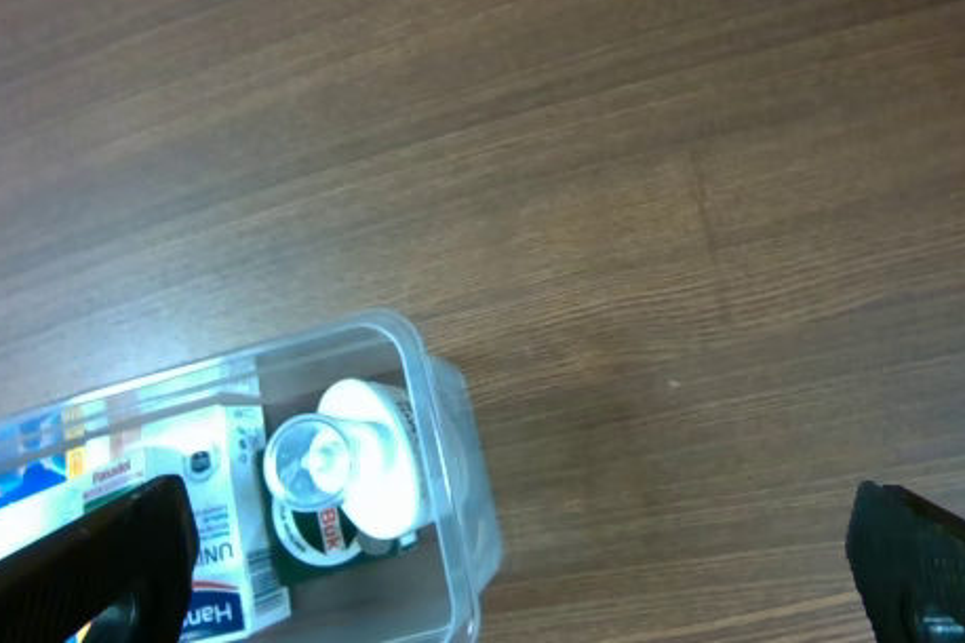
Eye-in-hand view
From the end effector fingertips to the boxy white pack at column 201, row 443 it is 285 millimetres.
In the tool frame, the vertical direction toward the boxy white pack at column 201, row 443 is down.
